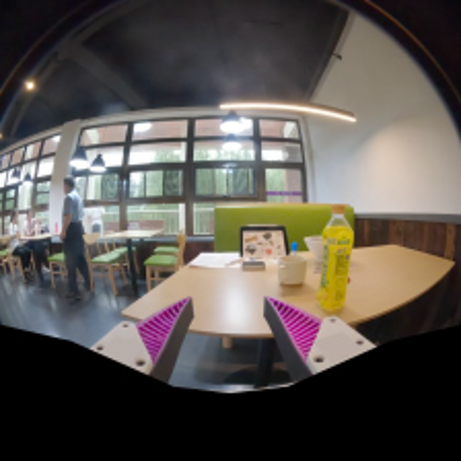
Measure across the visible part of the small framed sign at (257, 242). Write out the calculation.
True size ≈ 23.6 cm
Edges: (241, 242), (287, 242)
Apparent size = 287 − 241 = 46 px
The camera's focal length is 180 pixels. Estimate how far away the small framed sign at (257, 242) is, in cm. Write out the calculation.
Distance = focal length × true size / apparent size = 180 × 23.6 / 46 = 92.3 cm
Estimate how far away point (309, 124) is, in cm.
272.1
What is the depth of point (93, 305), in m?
1.561
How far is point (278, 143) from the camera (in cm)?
320.7
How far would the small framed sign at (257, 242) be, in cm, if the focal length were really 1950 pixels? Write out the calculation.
Distance = focal length × true size / apparent size = 1950 × 23.6 / 46 = 1000.4 cm
